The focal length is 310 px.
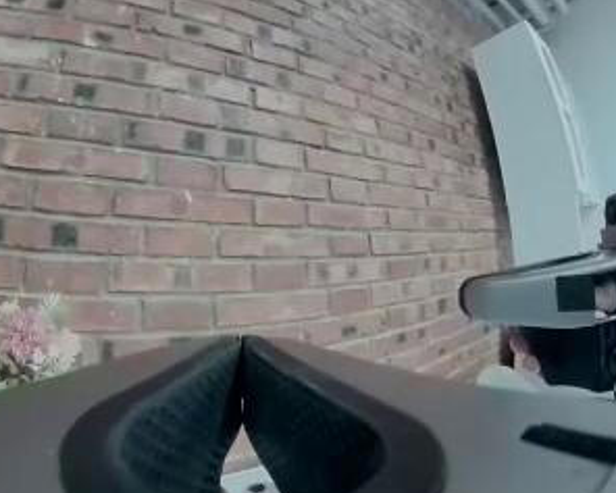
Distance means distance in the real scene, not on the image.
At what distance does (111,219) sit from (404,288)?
70.3 cm

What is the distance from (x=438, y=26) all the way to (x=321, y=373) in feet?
5.280

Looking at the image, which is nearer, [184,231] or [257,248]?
[184,231]

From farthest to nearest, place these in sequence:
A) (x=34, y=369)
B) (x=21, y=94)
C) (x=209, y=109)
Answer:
(x=209, y=109), (x=21, y=94), (x=34, y=369)

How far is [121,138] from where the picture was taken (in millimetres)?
435

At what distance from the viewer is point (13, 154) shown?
0.330 m

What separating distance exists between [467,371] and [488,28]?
2.007 meters

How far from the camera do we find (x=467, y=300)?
0.184 meters

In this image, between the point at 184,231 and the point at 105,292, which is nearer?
the point at 105,292

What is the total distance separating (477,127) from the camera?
1.234m

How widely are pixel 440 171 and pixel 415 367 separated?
1.938 ft

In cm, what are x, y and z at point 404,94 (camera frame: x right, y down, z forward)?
(32.4, -46.7, 92.7)

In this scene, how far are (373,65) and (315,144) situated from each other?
39.7 centimetres

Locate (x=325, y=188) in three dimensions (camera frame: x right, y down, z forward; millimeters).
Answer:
(41, -127, 693)

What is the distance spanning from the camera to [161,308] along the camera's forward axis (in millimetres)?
471

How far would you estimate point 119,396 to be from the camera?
0.203 ft

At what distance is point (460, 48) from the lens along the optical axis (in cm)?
129.4

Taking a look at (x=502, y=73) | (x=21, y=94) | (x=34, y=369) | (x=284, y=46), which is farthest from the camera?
(x=502, y=73)

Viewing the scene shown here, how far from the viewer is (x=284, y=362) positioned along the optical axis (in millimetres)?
93

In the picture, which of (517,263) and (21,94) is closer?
(21,94)

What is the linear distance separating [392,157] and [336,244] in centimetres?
32.7

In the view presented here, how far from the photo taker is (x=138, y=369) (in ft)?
0.253

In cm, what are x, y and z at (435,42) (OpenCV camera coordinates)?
(57.6, -81.9, 113.8)
